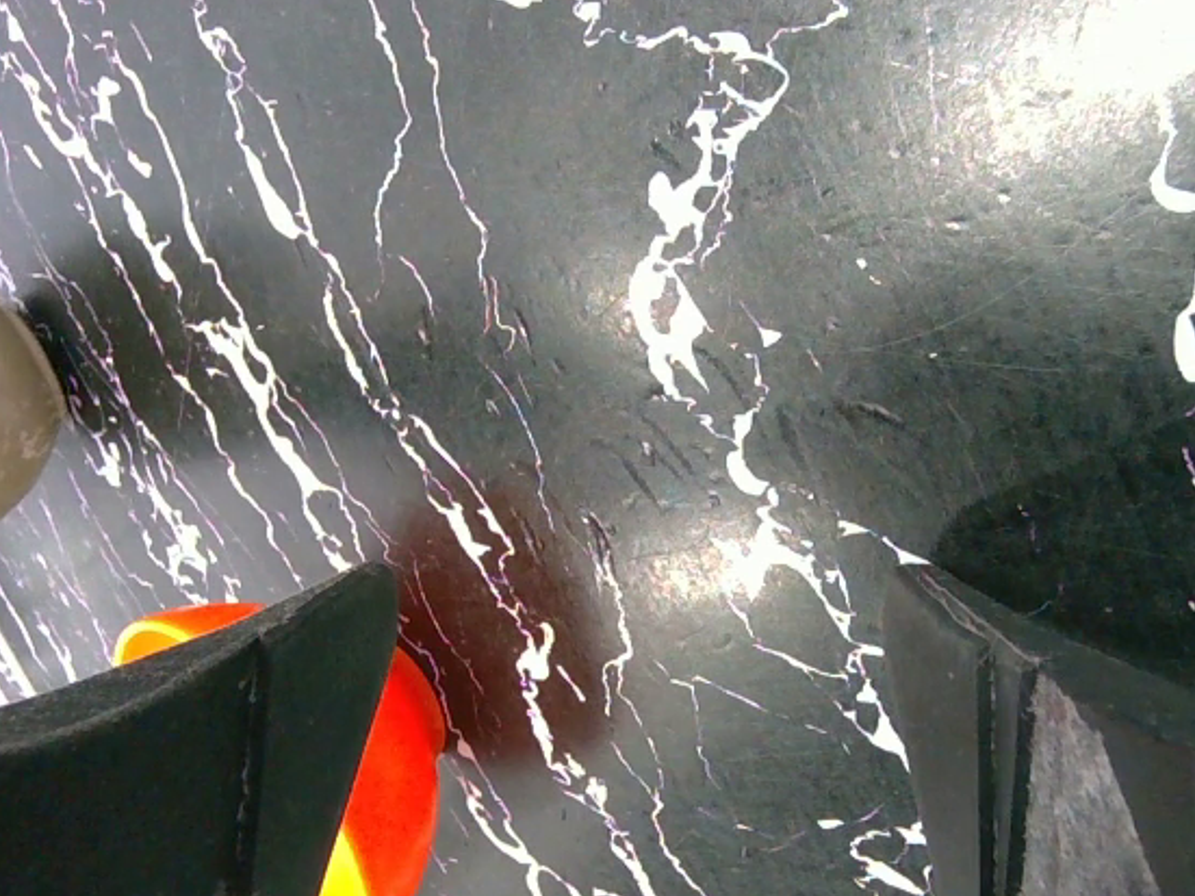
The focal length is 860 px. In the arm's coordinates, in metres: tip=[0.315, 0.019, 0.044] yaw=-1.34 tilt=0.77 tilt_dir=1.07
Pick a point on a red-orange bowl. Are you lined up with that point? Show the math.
Red-orange bowl: at (391, 821)
Spot straight below the gripper: (731, 515)
Offset right in the image ≈ -0.072 m
Offset up in the image ≈ -0.090 m
Image right, in the arm's axes = (cos(yaw), sin(yaw)) = (cos(-1.34), sin(-1.34)) = (0.229, -0.973)
Image up, in the arm's axes = (-sin(yaw), cos(yaw)) = (0.973, 0.229)
Move = offset right × image right + offset up × image up = -0.072 × (0.229, -0.973) + (-0.090) × (0.973, 0.229) = (-0.104, 0.049) m
Goal = tip + move = (0.315, 0.019) + (-0.104, 0.049) = (0.211, 0.068) m
Length of the move = √((-0.104)² + 0.049²) = 0.115 m
Lined up (within 0.02 m)? 0.115 ≥ 0.02, so no
